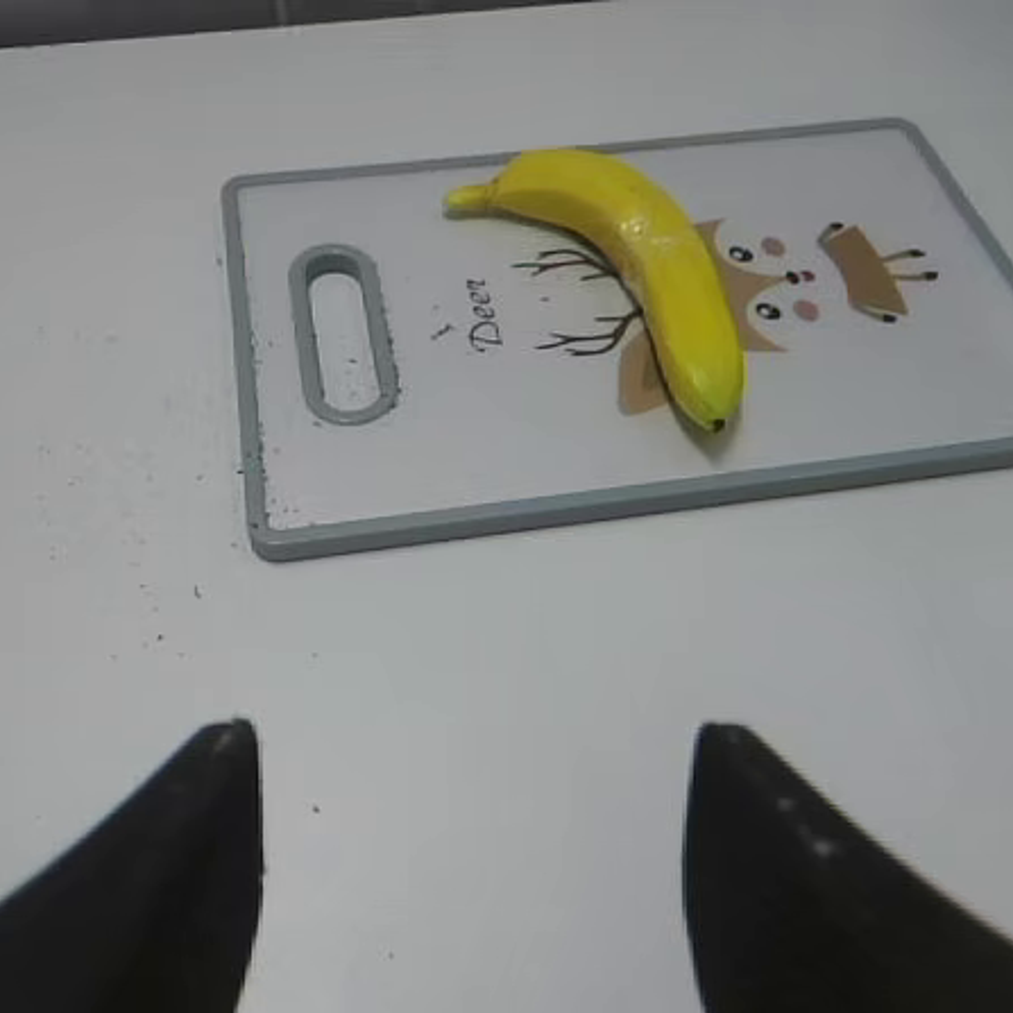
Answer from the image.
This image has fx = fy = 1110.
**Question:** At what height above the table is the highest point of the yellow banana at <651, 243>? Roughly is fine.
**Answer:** 0.03m

